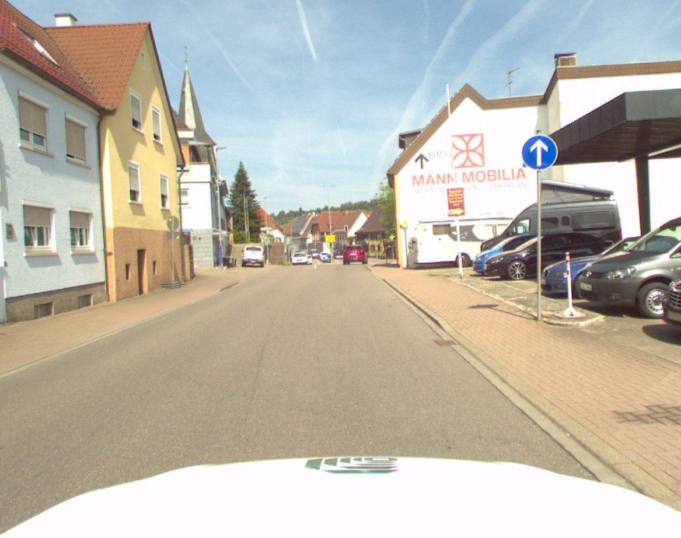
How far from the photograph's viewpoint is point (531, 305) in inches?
453

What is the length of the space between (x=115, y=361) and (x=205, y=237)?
3096 centimetres

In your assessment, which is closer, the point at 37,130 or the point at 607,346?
the point at 607,346

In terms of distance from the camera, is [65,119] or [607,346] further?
[65,119]

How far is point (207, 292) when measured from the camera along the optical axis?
70.6 ft

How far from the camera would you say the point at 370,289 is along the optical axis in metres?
19.7

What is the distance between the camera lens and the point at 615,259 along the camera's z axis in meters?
10.3

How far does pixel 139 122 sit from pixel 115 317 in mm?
9805

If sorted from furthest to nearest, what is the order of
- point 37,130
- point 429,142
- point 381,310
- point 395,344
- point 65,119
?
point 429,142
point 65,119
point 37,130
point 381,310
point 395,344

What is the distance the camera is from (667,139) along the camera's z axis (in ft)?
53.1

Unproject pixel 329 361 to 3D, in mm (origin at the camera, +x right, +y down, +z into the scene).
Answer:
(-143, 1212, 7676)

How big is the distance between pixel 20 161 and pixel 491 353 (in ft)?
38.7

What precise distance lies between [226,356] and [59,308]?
915 centimetres

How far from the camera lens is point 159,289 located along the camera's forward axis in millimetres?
22761

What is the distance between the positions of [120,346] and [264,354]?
3.18 metres

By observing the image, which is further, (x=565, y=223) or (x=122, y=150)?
(x=565, y=223)

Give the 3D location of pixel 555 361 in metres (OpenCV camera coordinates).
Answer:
(2.67, 1.12, 7.07)

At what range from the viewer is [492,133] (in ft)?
106

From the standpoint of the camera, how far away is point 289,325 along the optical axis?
11102mm

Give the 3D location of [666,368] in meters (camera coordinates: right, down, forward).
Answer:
(3.60, 1.07, 6.28)

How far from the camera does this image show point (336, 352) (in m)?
8.31

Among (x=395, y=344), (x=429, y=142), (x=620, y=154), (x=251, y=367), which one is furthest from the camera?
(x=429, y=142)

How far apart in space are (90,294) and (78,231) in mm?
1919
